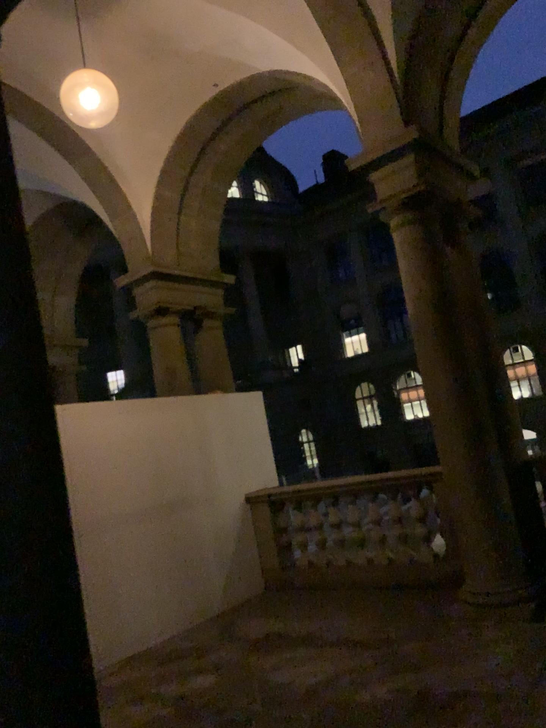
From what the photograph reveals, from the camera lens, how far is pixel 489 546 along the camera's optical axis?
4.26 m

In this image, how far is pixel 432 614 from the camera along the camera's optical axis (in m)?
4.33

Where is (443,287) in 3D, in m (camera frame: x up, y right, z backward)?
(0.52, 1.30, -4.59)

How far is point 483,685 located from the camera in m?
3.19

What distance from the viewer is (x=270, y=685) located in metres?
3.70

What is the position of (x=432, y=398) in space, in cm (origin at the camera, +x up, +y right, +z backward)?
(-31, 119, -450)

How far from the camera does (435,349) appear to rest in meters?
4.49

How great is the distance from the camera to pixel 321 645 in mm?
4195

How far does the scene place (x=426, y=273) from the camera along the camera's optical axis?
459cm

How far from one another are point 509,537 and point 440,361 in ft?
4.30

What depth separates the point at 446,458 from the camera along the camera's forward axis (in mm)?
4410

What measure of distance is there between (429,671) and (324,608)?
1.62m

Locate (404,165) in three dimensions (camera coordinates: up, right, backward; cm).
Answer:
(145, 100, -462)

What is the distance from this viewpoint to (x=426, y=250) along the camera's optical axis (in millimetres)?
4609
